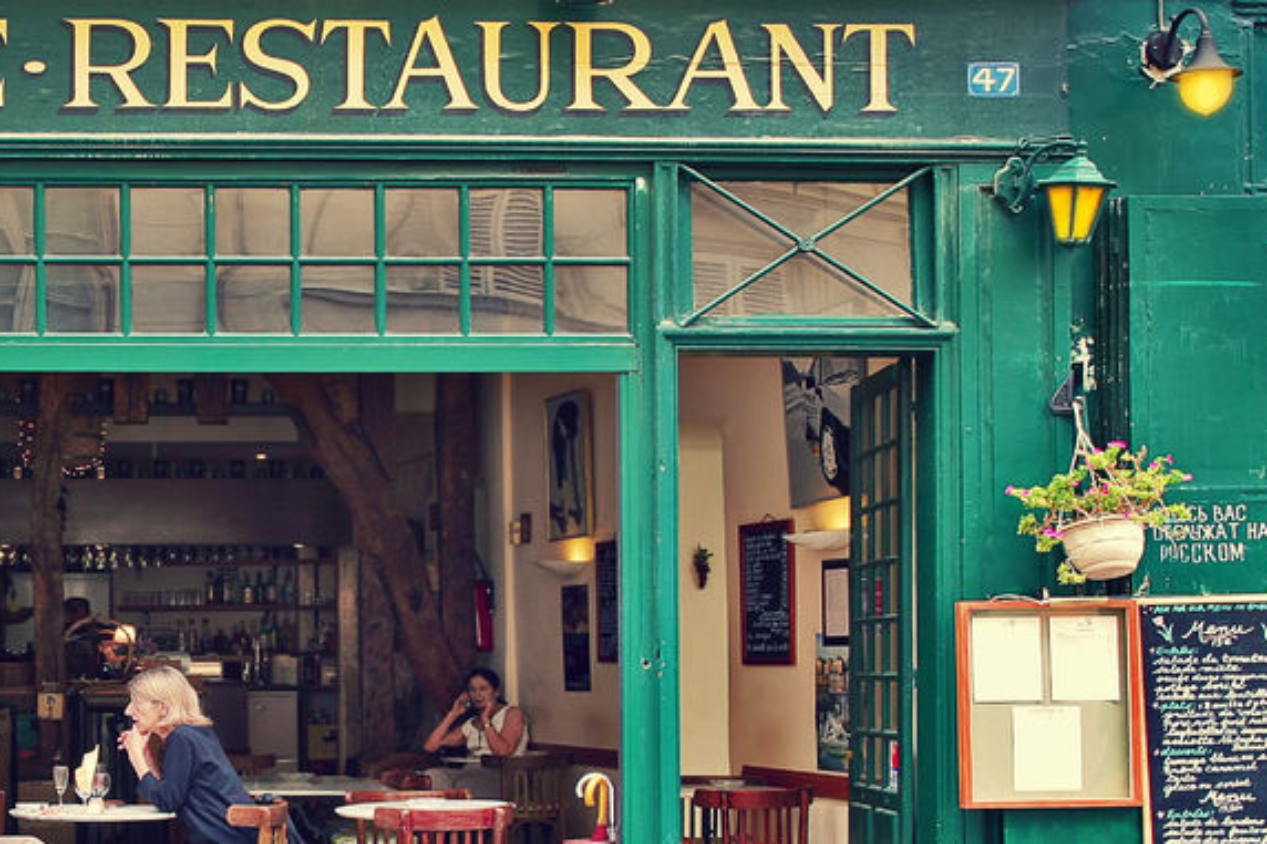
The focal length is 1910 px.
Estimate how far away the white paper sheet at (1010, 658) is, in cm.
693.8
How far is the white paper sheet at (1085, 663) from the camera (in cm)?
695.3
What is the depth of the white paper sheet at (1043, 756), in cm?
693.4
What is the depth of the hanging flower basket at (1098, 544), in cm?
660.9
